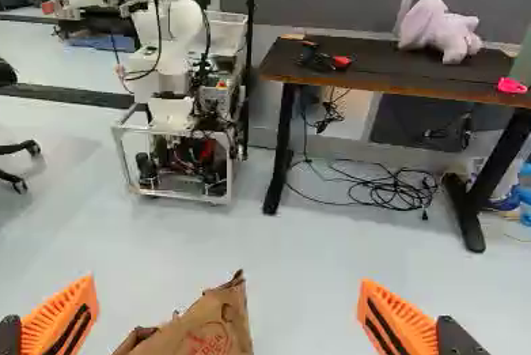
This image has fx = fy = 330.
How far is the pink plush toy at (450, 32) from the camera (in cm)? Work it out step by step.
Actual size ≈ 30.0 cm
Edge pixels: (405, 17), (481, 43)
Size in pixels = √((481 - 405)² + (43 - 17)²) = 80 px
Distance from the camera = focal length × actual size / size in pixels = 330 × 30.0 / 80 = 123.8 cm
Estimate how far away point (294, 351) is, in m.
1.04
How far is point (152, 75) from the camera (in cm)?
123.6
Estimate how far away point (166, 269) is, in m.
1.27
